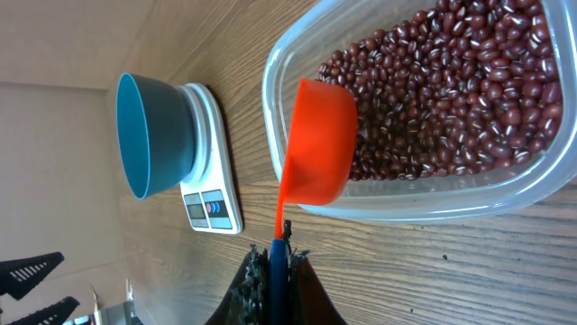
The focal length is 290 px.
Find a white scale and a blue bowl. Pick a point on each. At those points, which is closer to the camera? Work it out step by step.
White scale: pixel (207, 185), depth ≈ 40.7 cm
Blue bowl: pixel (155, 131), depth ≈ 32.7 cm
Comparison: 32.7 < 40.7
Closer to the camera: blue bowl
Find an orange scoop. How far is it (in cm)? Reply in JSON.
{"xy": [323, 126], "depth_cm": 14.0}
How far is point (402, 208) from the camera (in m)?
0.133
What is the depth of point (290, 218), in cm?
31.1
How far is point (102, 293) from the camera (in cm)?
101.7
